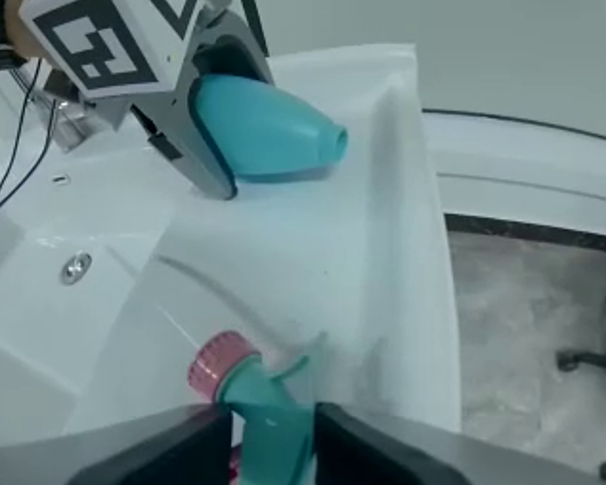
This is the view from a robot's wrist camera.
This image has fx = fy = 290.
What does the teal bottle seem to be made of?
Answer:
Plastic
What's the camera depth reading for the point at (243, 201), in centimeters?
Answer:
About 22.2cm.
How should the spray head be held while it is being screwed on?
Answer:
Grip it firmly without squeezing the lever, and keep it lined up with the threads so it doesn't go on crooked.
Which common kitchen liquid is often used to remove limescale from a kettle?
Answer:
Vinegar
What's the distance from my viewpoint to the bottle near (270, 132), in centimeters?
Answer:
About 19.5cm.
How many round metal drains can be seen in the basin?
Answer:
One
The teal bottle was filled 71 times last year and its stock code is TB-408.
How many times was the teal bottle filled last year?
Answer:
The teal bottle was filled 71 times last year.
